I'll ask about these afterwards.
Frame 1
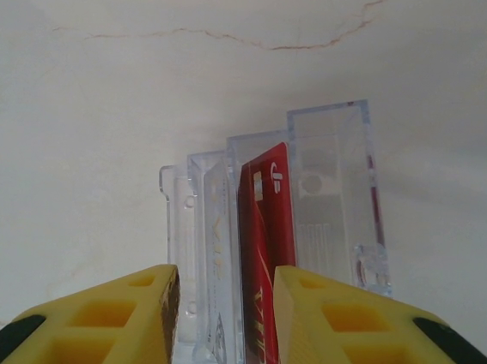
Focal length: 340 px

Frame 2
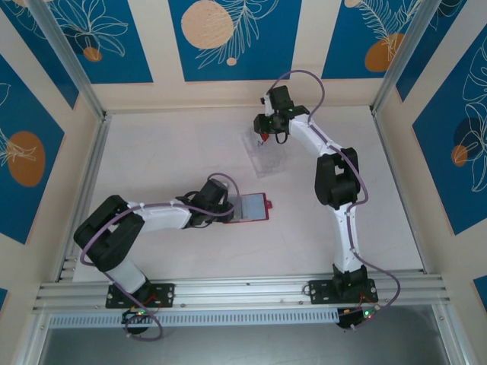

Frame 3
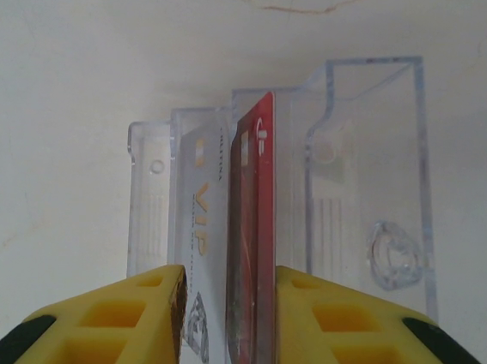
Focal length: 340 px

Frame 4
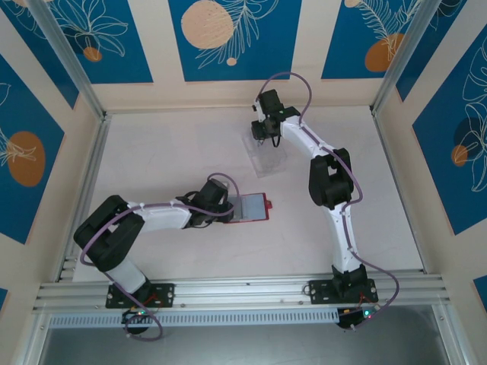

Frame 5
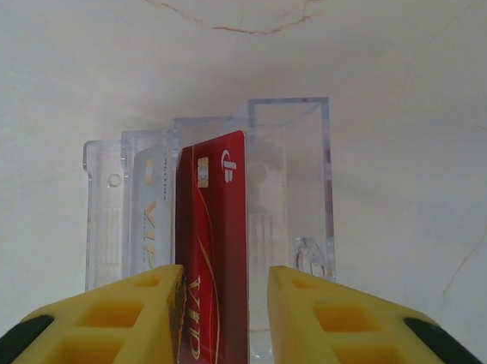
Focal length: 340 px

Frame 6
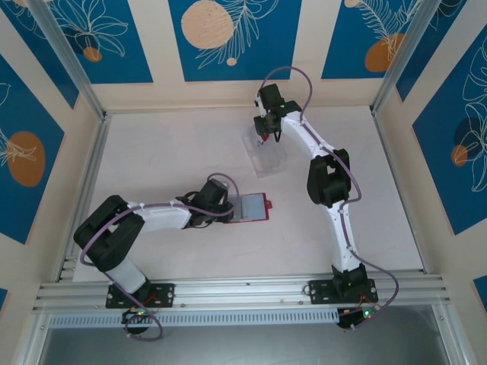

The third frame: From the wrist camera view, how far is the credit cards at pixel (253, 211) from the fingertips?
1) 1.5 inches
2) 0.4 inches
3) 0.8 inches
3)
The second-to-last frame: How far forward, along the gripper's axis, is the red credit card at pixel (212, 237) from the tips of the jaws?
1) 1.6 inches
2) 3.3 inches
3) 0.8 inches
3)
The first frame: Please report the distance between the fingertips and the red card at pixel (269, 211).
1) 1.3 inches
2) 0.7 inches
1)
